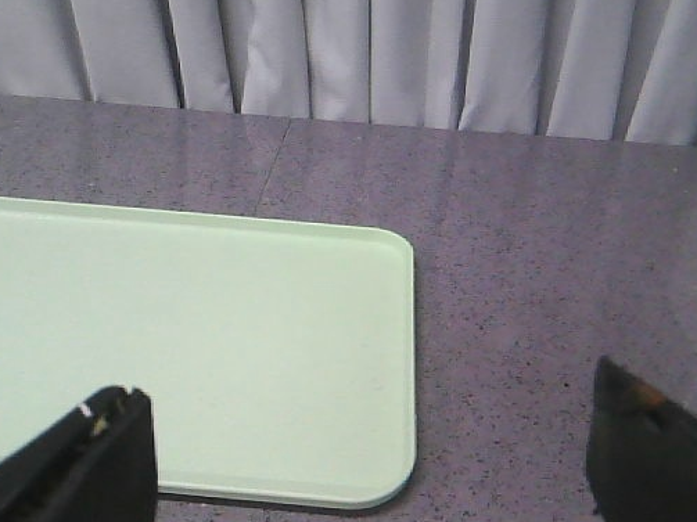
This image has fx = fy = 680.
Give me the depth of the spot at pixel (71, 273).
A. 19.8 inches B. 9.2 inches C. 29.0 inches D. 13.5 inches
A
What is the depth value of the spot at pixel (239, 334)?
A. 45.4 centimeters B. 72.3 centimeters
A
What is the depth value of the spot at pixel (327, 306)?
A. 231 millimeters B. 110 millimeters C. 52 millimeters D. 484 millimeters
D
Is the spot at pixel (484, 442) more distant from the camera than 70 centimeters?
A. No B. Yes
A
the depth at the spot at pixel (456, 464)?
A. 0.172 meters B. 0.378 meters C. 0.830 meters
B
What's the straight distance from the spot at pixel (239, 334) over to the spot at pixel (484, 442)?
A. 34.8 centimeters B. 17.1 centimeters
B
